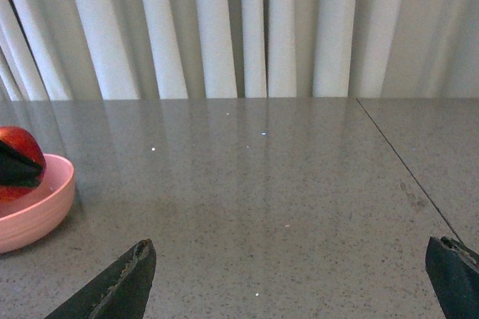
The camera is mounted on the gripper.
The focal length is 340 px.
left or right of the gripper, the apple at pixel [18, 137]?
left
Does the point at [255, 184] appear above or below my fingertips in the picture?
above
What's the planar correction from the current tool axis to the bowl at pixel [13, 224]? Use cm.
20.5 cm to the left, 10.4 cm down
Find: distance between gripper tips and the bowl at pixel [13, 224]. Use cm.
~26.8 cm
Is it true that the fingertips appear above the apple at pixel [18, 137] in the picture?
no
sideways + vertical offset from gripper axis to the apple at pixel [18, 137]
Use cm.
21.7 cm to the left, 5.3 cm down
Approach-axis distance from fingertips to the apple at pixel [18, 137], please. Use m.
~0.194 m
